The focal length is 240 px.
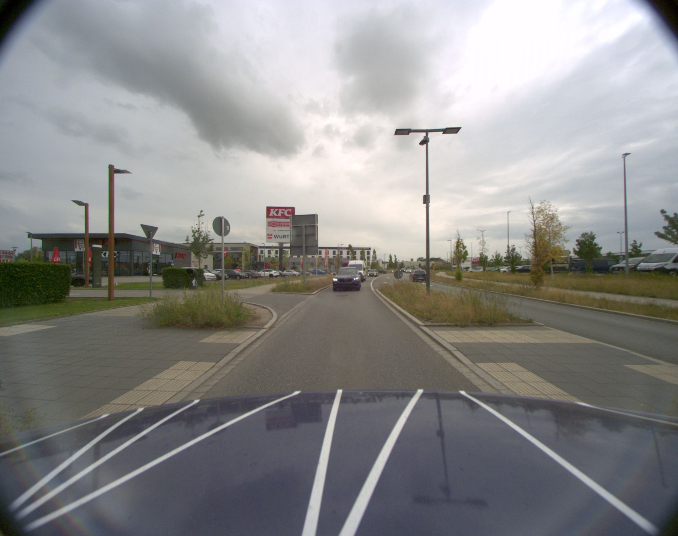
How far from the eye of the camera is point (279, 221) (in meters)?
69.3

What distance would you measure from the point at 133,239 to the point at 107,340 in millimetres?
42803

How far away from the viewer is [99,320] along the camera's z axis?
7.08 metres

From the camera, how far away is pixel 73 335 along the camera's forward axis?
5.49 meters

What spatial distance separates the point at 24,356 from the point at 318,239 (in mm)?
17091

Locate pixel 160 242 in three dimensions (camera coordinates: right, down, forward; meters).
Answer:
(-32.03, -5.05, 42.55)

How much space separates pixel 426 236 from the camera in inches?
372

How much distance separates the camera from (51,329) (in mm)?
5988

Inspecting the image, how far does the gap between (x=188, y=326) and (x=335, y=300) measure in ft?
25.0

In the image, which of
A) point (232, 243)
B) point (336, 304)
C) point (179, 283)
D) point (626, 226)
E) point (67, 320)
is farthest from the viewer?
point (232, 243)

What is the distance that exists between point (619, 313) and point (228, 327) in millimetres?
12523

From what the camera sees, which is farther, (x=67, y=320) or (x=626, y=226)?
(x=626, y=226)

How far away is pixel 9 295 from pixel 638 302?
24.8 metres

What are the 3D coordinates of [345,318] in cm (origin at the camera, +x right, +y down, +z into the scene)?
(17, 157, 791)

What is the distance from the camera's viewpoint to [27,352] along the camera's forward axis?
441 cm

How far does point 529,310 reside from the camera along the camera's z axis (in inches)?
366

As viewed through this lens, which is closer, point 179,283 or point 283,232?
point 179,283

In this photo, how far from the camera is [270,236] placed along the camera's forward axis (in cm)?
6910

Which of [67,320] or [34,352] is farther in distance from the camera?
[67,320]

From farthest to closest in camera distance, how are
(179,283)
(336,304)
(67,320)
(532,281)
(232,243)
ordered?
(232,243), (179,283), (532,281), (336,304), (67,320)

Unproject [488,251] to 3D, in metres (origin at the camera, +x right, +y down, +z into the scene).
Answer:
(20.37, -2.70, 32.69)

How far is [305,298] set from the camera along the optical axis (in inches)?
524

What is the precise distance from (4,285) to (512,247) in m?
48.9
